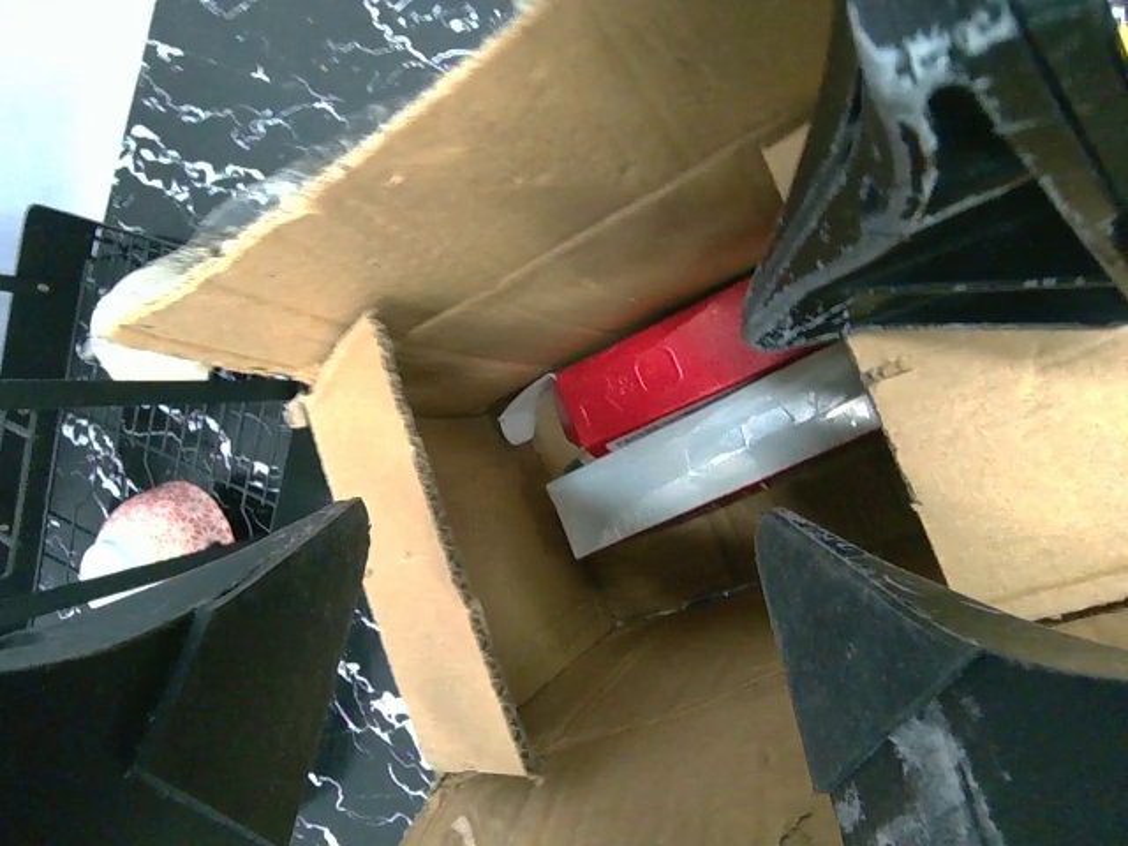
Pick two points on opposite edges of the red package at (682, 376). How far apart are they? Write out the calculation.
True span ≈ 4.1 cm
Endpoints: (657, 324), (696, 405)
Apparent span = √((696 − 657)² + (405 − 324)²) = 90 px
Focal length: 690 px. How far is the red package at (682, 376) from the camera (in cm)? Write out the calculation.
Distance = focal length × true span / apparent span = 690 × 4.1 / 90 = 31.4 cm
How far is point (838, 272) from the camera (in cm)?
12.3
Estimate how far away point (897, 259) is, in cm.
12.6
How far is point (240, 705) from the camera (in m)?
0.09
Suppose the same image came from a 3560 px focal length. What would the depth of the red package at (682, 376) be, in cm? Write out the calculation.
Distance = focal length × true span / apparent span = 3560 × 4.1 / 90 = 162.2 cm
